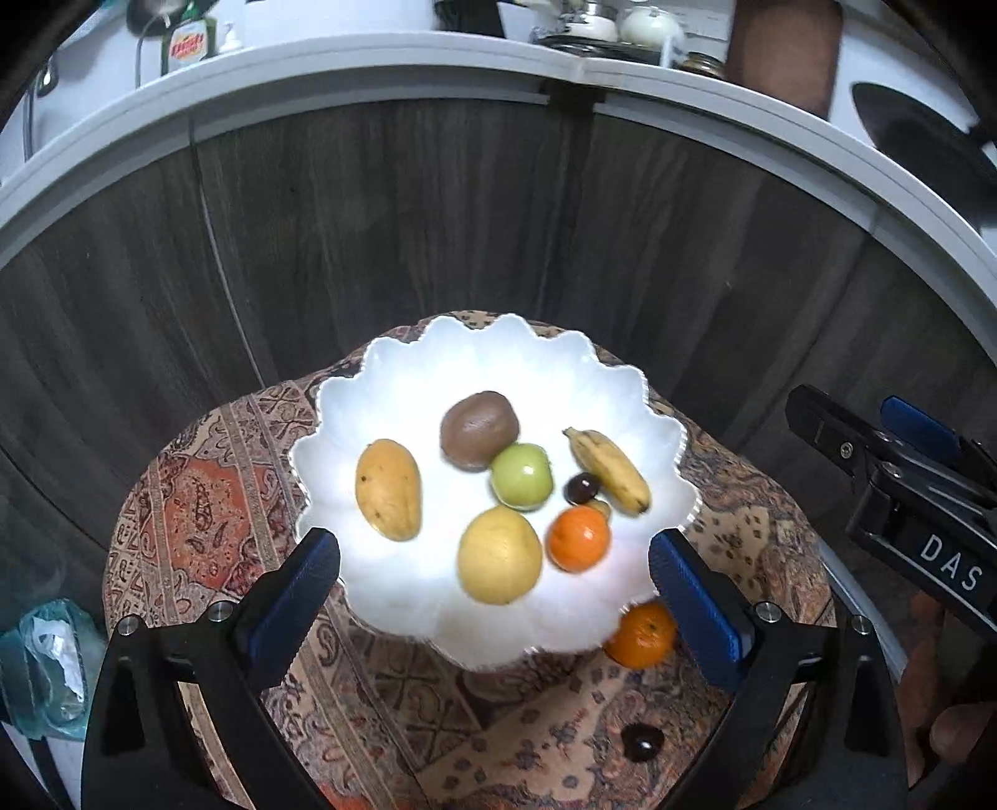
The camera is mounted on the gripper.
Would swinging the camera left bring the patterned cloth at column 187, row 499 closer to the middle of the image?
Yes.
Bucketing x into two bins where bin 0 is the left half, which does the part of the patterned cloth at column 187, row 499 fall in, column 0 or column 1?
Column 0.
